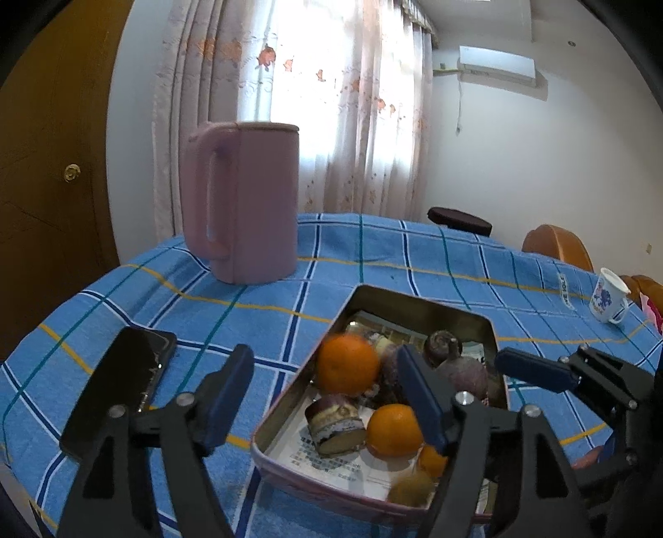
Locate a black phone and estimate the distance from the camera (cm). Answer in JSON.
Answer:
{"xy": [120, 385], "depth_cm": 14.9}

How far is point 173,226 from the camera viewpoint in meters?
0.733

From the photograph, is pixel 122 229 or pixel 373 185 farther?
pixel 373 185

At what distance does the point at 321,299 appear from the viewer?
30.9 centimetres

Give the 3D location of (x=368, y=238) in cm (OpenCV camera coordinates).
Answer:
(7.6, -7.6, 42.6)

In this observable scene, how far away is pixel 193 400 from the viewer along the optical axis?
73 millimetres

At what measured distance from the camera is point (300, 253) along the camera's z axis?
430 millimetres

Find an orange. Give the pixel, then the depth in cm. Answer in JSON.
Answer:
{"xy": [347, 369], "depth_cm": 16.9}

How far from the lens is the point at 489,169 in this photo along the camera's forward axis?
191.3cm

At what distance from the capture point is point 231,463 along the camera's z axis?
0.125 metres

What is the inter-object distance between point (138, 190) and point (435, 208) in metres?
2.156

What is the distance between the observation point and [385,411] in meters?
0.143

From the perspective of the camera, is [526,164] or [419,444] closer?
[419,444]

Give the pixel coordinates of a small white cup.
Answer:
(607, 300)

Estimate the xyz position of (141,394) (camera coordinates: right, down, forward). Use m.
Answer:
(-0.147, 0.090, 0.150)

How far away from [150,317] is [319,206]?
118.5 cm

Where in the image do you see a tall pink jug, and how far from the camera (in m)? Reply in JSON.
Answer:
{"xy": [245, 203], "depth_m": 0.288}

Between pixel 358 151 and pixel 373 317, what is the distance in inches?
55.00

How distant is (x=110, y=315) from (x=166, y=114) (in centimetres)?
69.7

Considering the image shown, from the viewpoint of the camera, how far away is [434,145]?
2.153 metres

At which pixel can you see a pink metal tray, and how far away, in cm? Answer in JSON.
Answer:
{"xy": [413, 302], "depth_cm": 24.8}

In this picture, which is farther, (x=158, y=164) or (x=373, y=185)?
(x=373, y=185)
